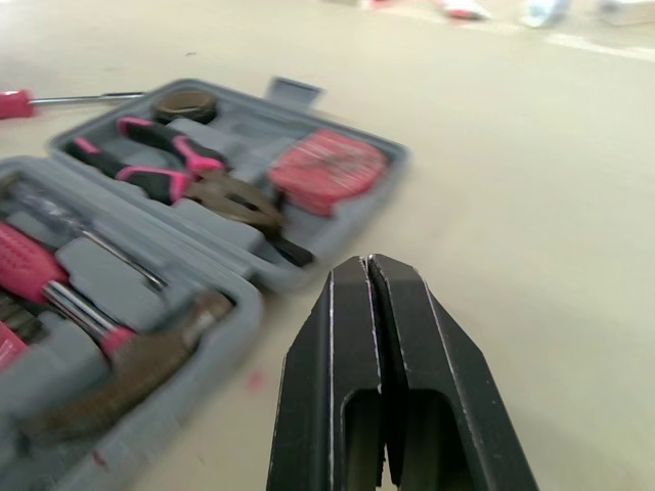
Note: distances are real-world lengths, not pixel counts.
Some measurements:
Pixel (215, 357) lies at a distance from pixel (154, 391) of about 0.9 inches.
Pixel (290, 365) lies at a distance from pixel (263, 194) of about 6.2 inches.
Pixel (39, 105) lies at a distance from pixel (124, 251) of about 8.9 inches.
